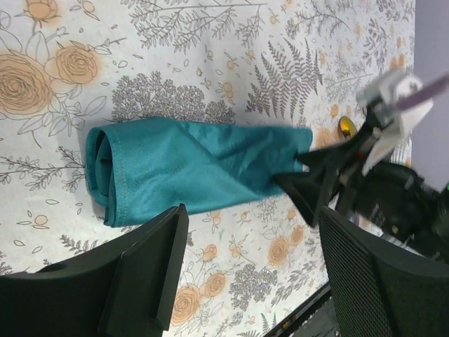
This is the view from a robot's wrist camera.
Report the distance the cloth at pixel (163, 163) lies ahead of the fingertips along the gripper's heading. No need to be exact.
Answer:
0.08 m
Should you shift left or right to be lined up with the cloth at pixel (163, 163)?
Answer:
left
